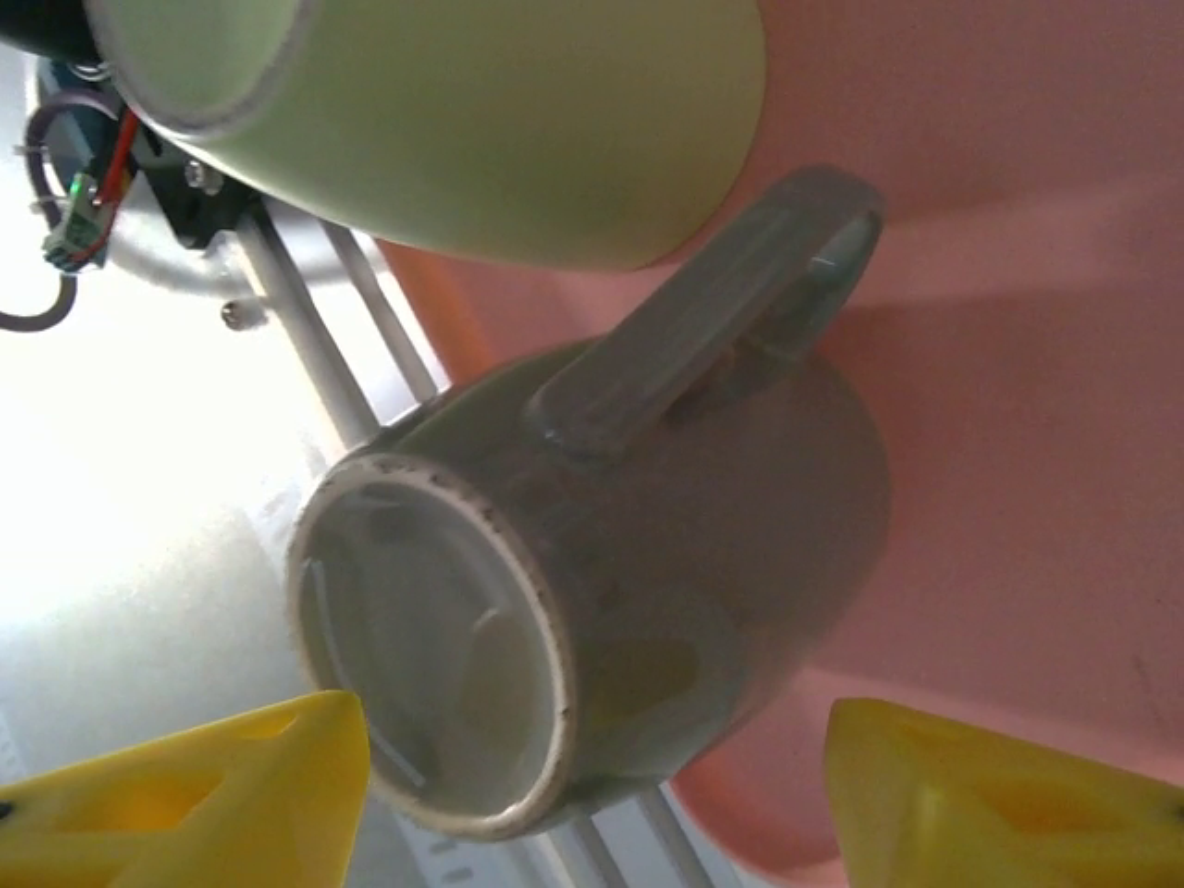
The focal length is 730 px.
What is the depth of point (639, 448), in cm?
9.6
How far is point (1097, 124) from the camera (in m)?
0.129
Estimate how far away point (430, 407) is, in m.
0.101
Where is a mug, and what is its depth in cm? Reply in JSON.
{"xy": [568, 572], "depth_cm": 8.3}
